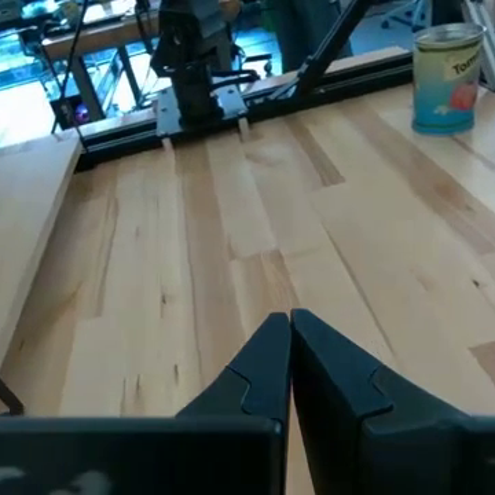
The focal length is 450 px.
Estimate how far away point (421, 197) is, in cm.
41.0
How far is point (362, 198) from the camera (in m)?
0.427
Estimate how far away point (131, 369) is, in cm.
31.3
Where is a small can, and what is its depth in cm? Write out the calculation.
Location: (450, 41)
Opposite edges: (414, 78), (477, 79)
Span in the image = sqrt((477 - 414)**2 + (79 - 78)**2) = 63 px
Actual span ~ 6.2 cm
Distance from the camera = focal length * actual span / span in the image = 450 * 6.2 / 63 = 44.3 cm
